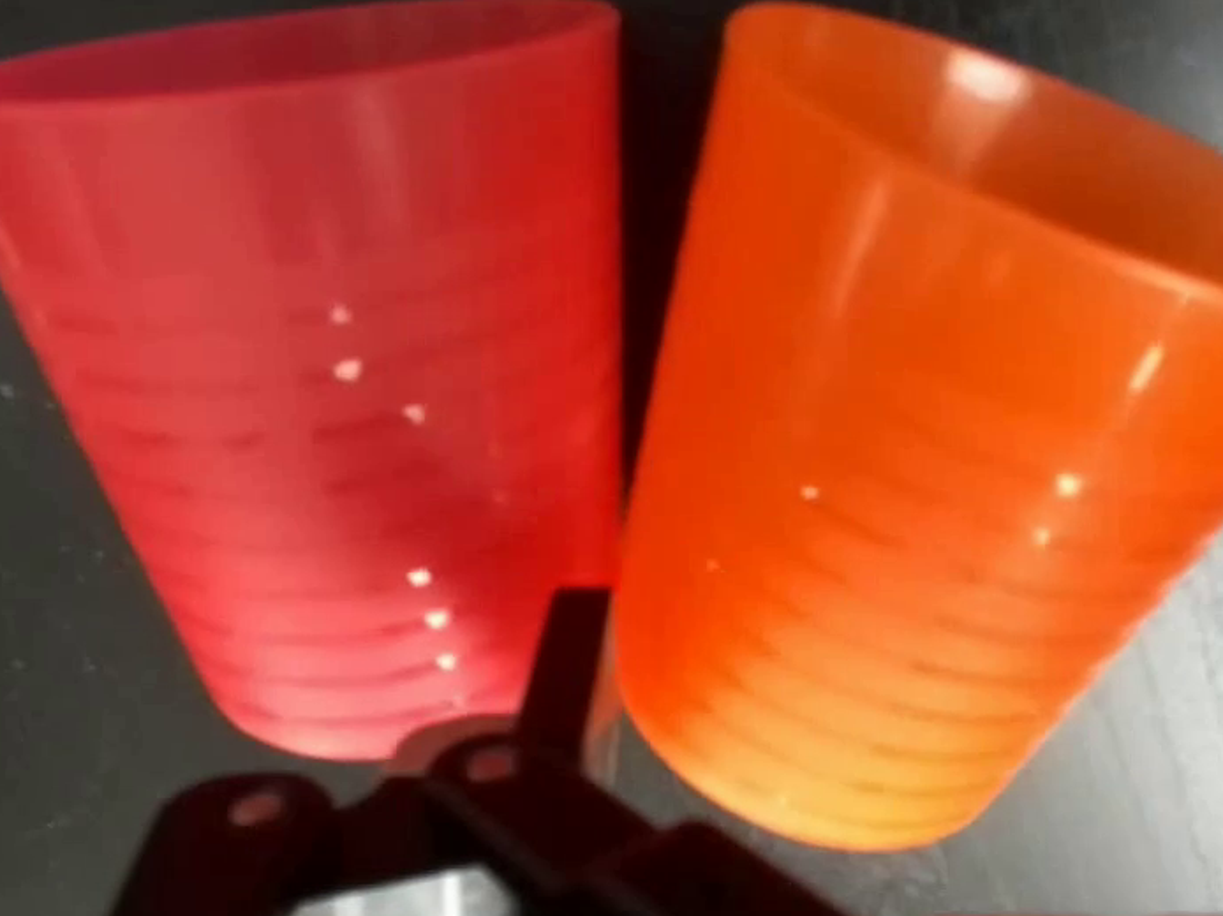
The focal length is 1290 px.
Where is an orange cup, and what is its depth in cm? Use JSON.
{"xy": [1024, 323], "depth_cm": 11.2}
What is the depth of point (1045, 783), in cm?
21.3
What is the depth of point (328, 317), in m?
0.132
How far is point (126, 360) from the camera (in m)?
0.135
